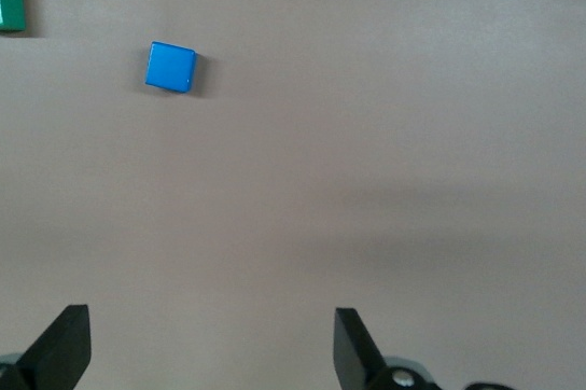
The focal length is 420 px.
Operator: Which side edge, right or left, would the blue cube near (x=170, y=63) leave the frame through if it took the longest horizontal path out?
A. left
B. right
Robot: B
Operator: Would it be wrong to say the blue cube near (x=170, y=63) is in the left half of the picture?
A. yes
B. no
Robot: B
